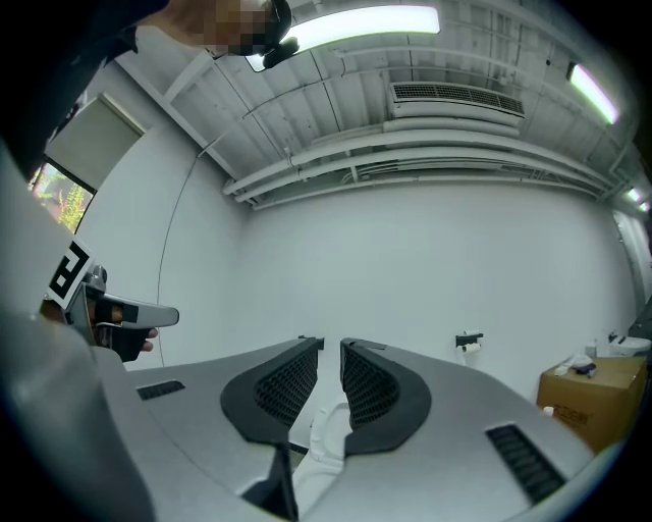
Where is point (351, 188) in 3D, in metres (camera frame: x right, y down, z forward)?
(0.237, -0.754, 1.428)

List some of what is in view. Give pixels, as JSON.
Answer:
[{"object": "toilet", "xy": [324, 440]}]

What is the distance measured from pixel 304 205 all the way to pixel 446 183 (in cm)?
153.4

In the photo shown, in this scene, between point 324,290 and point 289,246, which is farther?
point 289,246

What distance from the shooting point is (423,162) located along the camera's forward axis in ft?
3.878

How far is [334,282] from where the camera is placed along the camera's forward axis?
1.225m

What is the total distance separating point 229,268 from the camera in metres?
1.609

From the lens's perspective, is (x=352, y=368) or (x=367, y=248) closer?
(x=352, y=368)

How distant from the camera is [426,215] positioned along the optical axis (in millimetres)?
1173

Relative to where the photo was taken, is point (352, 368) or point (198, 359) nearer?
point (352, 368)

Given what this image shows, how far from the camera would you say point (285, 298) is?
4.311 ft

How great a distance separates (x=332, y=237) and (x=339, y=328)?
2.583 feet

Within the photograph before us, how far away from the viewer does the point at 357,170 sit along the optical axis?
1348mm

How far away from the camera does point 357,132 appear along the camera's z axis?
114.7 centimetres

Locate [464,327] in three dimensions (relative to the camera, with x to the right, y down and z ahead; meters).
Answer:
(0.938, 0.443, 0.809)

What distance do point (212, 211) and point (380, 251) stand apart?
175.2 cm

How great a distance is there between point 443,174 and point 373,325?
5.077ft

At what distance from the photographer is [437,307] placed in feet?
3.025
